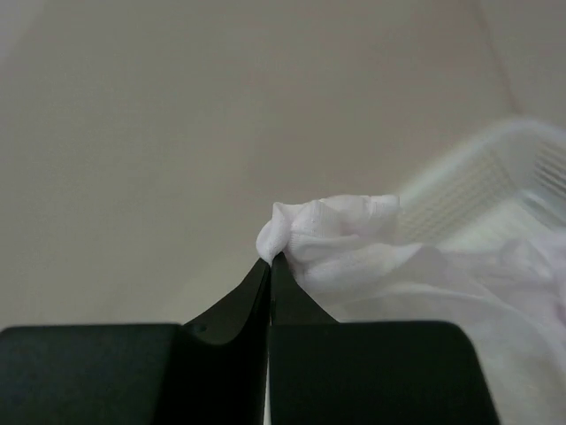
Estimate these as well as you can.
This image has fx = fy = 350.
Would you say pixel 78,140 or pixel 366,180 is farther from the camera? pixel 366,180
Identify whichever of pixel 455,59 and pixel 347,209 lies farther from the camera. pixel 455,59
How far is pixel 117,210 from me, looking through this camera, in centimetres? Digits only. 42
Where along the depth axis is pixel 144,230, counting from the camera, in centimetres? Digits only. 44
